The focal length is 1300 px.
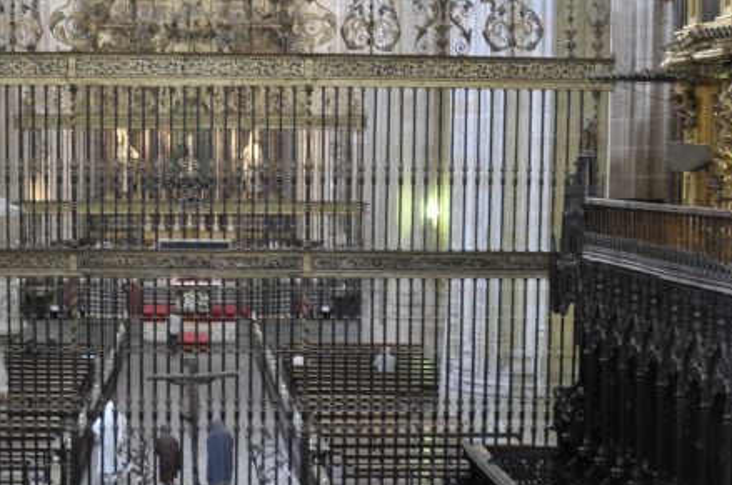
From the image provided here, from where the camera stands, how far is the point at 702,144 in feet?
48.8

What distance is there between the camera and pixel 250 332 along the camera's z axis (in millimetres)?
17830

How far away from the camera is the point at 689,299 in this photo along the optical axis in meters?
11.3

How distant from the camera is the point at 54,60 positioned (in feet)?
45.4

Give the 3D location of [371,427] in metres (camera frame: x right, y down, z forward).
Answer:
(0.05, 2.32, 16.34)

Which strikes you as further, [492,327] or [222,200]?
[492,327]

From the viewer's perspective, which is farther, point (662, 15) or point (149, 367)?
point (149, 367)

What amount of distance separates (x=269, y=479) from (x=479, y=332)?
5079mm

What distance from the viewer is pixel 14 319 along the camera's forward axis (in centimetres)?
2849

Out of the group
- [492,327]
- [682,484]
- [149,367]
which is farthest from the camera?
[149,367]

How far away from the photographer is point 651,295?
12.4 metres

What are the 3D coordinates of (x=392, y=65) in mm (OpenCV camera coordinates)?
(268, -1913, 14357)

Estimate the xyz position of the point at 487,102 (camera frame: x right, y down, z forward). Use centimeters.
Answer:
(193, -226, 2163)

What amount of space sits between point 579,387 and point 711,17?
4208 millimetres

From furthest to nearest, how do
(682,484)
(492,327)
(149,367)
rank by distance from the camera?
1. (149,367)
2. (492,327)
3. (682,484)

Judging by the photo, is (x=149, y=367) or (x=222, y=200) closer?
(x=222, y=200)

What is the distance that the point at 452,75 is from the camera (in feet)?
47.6

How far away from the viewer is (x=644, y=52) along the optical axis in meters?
16.6

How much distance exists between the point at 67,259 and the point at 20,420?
13.8ft

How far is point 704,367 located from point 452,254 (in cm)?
431

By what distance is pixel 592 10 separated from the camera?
19937 millimetres

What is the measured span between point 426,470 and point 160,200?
5315 millimetres

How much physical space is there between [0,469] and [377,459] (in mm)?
4979
